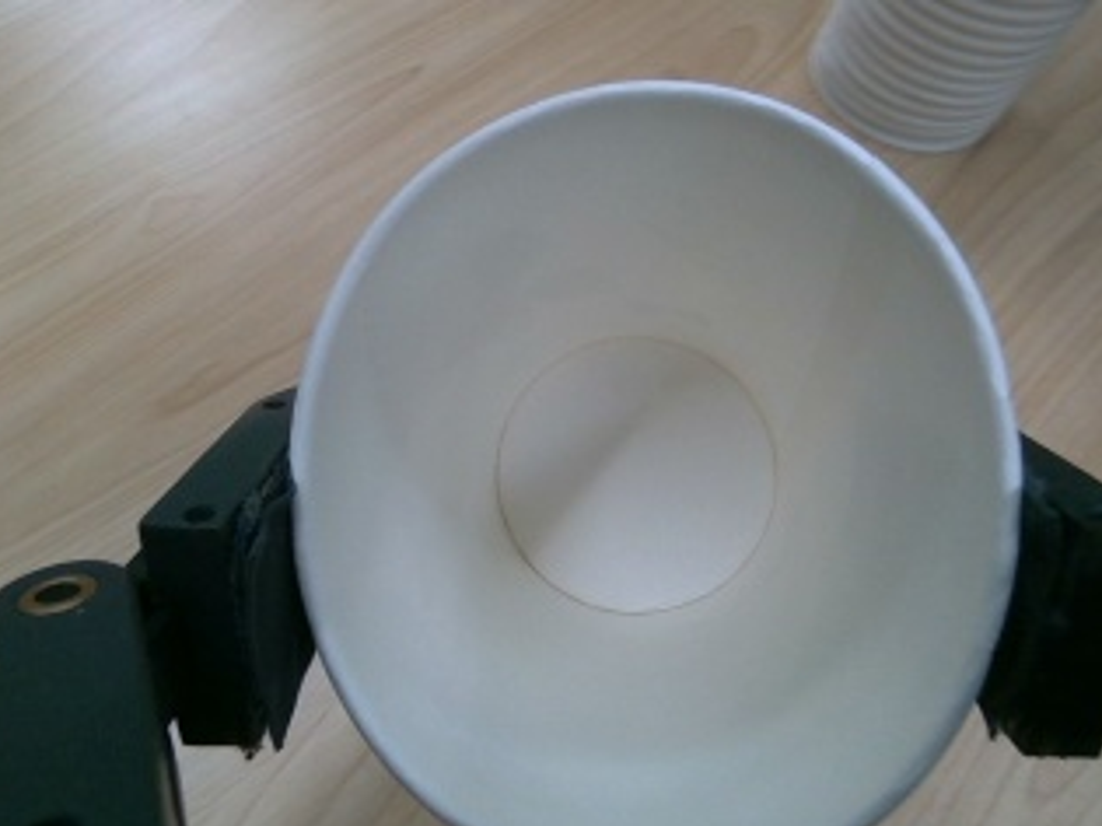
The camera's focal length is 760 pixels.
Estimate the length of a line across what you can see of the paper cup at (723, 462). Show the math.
Real size ≈ 7.3 cm
Endpoints: (295, 462), (1016, 462)
Size in pixels = 1016 − 295 = 721 px
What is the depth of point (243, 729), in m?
0.073
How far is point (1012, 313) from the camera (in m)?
0.248
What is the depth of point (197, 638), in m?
0.070
